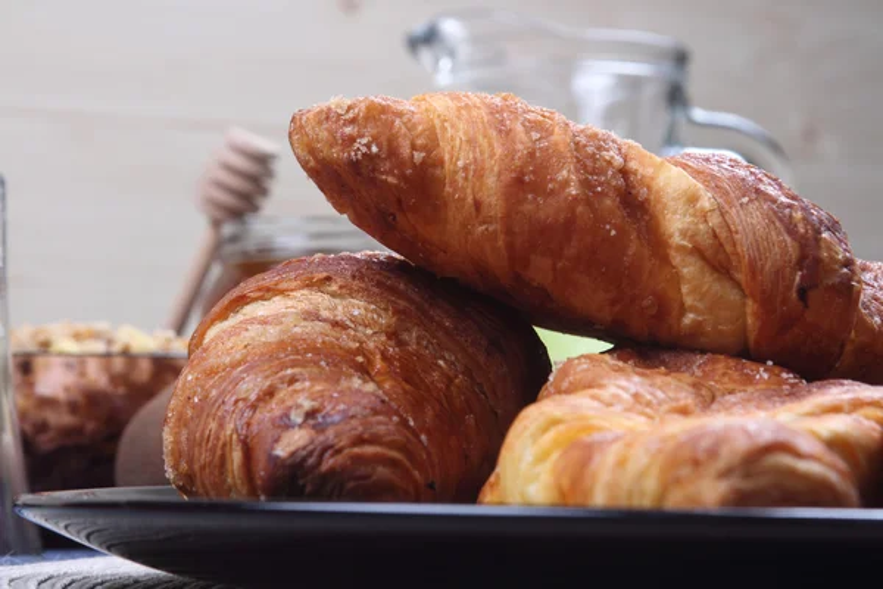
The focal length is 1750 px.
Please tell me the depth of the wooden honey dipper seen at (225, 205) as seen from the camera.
67.6 centimetres
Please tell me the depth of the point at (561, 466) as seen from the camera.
36.2 centimetres
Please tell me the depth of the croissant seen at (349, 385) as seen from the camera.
39.9 centimetres
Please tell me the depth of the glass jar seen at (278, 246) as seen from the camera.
65.2 centimetres
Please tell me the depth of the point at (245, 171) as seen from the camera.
67.7 centimetres
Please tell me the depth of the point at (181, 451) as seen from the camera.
40.6 centimetres
